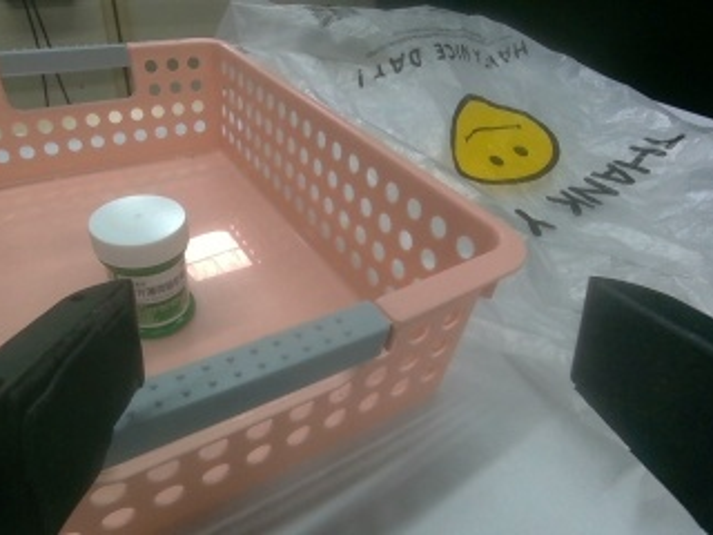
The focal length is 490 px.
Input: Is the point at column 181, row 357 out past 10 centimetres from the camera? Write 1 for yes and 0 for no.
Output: 1
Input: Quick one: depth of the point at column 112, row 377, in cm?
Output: 7.3 centimetres
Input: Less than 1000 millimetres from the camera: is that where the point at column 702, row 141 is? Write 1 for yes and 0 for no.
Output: 1
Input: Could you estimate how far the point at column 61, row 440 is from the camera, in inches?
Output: 2.3 inches
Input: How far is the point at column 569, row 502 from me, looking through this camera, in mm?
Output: 189 millimetres
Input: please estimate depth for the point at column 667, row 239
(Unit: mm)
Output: 342 millimetres
